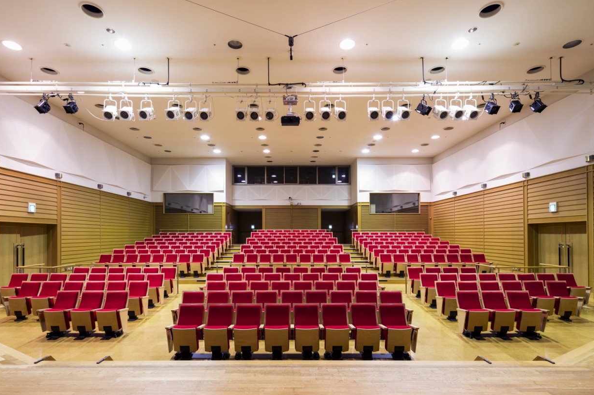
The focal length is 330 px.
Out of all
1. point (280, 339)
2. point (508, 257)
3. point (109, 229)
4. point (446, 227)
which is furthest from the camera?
point (446, 227)

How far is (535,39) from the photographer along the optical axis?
5918 millimetres

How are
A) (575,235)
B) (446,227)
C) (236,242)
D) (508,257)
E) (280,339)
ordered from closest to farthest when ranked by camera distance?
(280,339) < (575,235) < (508,257) < (446,227) < (236,242)

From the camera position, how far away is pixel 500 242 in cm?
1022

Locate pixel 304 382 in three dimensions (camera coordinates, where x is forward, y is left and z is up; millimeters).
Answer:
(2961, -62, -1654)

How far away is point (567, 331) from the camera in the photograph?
16.8 feet

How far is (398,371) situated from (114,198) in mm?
11859

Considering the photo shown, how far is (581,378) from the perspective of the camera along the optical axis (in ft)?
9.91

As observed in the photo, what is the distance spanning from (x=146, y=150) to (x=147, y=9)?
9.90m

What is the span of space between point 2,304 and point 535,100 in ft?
37.4

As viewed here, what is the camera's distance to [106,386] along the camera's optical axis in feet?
9.40

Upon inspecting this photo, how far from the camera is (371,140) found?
1278cm

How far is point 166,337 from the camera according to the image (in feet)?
15.1

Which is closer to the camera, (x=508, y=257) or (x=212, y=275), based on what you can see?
(x=212, y=275)

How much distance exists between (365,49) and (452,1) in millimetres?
1682

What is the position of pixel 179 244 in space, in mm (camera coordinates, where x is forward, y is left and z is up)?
(12204, 4334, -1730)

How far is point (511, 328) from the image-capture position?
484 cm

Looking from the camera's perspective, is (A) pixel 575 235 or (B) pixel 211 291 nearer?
(B) pixel 211 291

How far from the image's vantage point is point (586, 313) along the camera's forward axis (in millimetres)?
6034

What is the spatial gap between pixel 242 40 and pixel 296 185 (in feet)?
37.3

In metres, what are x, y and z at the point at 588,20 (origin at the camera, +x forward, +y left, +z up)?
(5.38, -4.67, 2.84)

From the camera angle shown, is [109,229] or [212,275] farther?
[109,229]

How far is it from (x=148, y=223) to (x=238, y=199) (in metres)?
4.37
